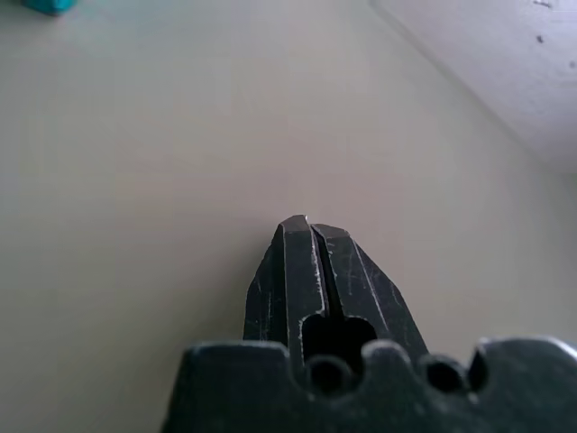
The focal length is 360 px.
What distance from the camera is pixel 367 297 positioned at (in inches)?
2.58

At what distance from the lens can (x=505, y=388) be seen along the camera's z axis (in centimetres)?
4.8

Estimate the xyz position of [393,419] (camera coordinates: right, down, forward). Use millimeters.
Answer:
(14, 27, 46)

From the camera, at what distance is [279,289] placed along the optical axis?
66 mm

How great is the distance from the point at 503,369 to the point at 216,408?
0.04m

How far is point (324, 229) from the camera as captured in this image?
0.08 m

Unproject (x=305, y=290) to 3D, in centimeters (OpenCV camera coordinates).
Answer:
(0.4, 1.4, 6.5)

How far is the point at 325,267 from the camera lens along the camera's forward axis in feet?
0.24

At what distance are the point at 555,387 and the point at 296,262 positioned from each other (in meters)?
0.04

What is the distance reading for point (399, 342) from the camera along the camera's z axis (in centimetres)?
5.9

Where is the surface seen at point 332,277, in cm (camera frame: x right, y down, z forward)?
(1.0, 1.2, 6.9)

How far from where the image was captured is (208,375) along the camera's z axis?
49 millimetres

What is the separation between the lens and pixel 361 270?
0.07 m

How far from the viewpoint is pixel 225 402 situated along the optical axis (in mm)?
46

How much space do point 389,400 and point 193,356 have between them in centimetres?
2.8

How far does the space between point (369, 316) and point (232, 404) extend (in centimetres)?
2.8

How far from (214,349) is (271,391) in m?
0.01
